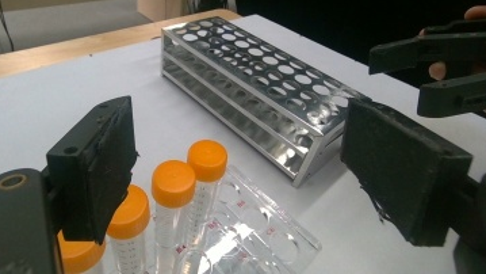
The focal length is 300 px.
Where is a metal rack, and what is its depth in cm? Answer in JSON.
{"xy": [260, 94], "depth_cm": 29.1}
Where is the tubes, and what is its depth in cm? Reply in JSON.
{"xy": [172, 209], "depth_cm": 13.8}
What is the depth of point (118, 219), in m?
0.119
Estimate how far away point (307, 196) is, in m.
0.289
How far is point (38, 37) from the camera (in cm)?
184.2
